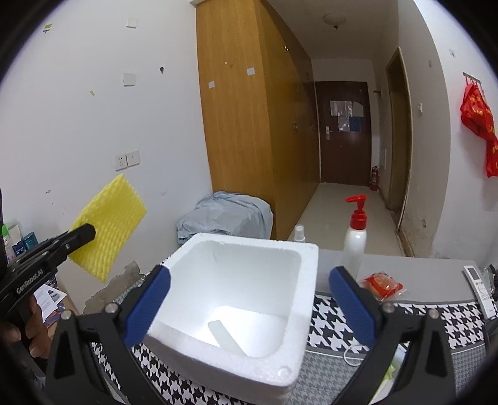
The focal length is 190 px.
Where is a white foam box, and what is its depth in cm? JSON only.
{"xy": [249, 243], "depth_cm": 25.0}
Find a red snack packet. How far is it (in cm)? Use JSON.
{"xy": [383, 282], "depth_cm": 29.6}
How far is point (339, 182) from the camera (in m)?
3.472
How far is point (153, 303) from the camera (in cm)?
8.3
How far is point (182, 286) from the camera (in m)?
0.235
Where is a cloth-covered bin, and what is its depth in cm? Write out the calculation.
Pixel: (227, 212)
Opposite edges: (179, 219), (272, 213)
Size in pixels = √((272 - 179)² + (219 - 213)²) = 93 px
True size ≈ 70.3 cm
Depth = focal length · true size / size in pixels = 190 · 70.3 / 93 = 143.6 cm
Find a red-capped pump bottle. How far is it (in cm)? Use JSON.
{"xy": [356, 237], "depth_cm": 26.5}
